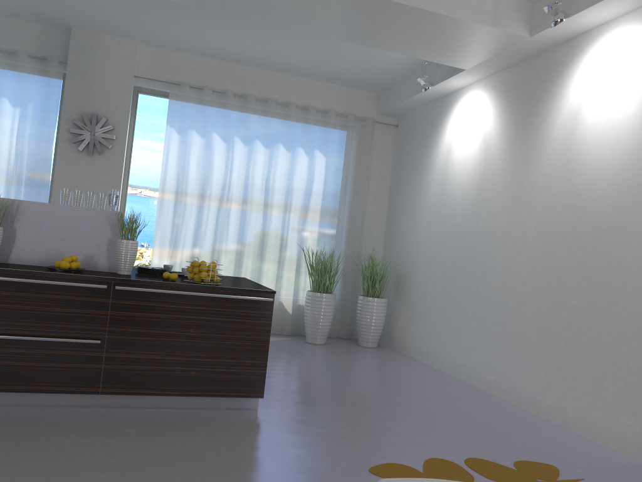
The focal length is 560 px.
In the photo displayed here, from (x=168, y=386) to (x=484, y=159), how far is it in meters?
3.88

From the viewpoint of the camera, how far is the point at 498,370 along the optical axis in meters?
5.20

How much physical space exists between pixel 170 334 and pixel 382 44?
3.37m

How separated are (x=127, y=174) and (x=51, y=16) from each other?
1.96m

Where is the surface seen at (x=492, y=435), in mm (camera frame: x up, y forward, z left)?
(-1380, 3955, -1220)

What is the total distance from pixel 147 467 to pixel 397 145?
238 inches

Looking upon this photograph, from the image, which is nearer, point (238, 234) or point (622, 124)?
point (622, 124)

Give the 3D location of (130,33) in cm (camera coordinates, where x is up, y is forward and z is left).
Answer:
(246, 660, 226)

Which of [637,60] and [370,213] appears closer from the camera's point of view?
[637,60]

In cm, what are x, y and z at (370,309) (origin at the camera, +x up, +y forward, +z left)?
(-88, 714, -63)

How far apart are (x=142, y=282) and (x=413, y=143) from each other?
4733 millimetres

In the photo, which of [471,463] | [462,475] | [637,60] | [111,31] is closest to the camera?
[462,475]

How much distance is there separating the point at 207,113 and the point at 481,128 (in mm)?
3416

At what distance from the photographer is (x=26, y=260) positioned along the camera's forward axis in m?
3.88

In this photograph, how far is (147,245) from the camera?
7.14 metres

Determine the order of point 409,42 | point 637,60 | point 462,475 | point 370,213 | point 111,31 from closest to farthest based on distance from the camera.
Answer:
1. point 462,475
2. point 637,60
3. point 409,42
4. point 111,31
5. point 370,213

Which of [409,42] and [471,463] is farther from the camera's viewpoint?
[409,42]

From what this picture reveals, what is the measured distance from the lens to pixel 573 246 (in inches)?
176

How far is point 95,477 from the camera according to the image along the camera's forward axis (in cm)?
260

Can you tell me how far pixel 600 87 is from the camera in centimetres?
438

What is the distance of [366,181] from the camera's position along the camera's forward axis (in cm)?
781

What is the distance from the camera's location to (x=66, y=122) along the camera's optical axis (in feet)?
21.6

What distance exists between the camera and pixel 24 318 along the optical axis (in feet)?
11.4
